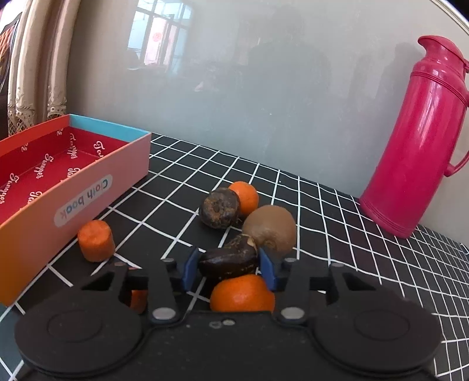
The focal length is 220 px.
- If I put my fingers on the left side of the dark wrinkled fruit near x=219, y=210, from the camera's view, are they between the dark wrinkled fruit near x=219, y=210 and the tall pink thermos jug?
= no
- Which of the tall pink thermos jug or the dark wrinkled fruit near x=219, y=210 would come nearer the other if slid rightward in the camera's view?
= the dark wrinkled fruit
- If this picture were rotated 90 degrees counterclockwise, which of the kiwi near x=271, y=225 or the tall pink thermos jug would be further left?
= the tall pink thermos jug
